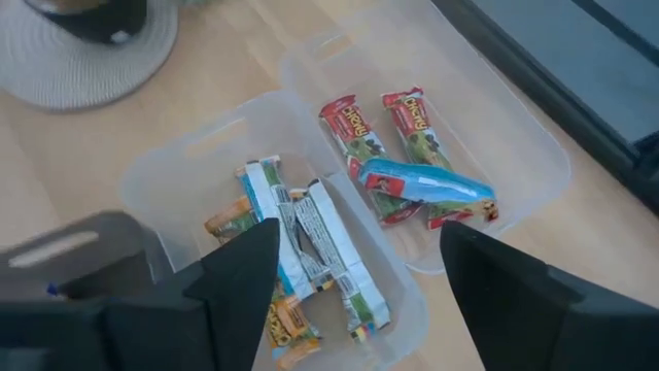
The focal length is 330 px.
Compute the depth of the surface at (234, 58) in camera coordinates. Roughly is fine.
14 inches from the camera.
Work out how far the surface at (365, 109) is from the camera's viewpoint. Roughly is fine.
The camera is 13 inches from the surface at (365, 109).
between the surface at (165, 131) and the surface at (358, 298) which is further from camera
I think the surface at (165, 131).
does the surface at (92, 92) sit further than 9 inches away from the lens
Yes.
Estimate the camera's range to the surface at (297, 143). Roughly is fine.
It's 12 inches away.
